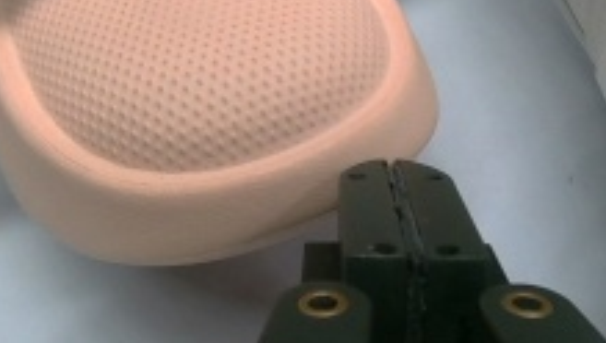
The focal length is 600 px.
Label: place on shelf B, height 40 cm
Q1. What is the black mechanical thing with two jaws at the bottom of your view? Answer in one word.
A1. Gripper

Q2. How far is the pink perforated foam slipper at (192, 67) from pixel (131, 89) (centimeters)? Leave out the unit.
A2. 1.3

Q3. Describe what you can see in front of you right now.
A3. A peach-pink object with rounded edges and a dimpled, mesh-like surface fills much of the upper left, resting on or above a pale grey-blue surface. Your black gripper is at the lower right with its jaws together, close to the object's edge.

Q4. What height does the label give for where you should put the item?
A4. 40 cm

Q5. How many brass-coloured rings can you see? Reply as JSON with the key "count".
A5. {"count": 2}

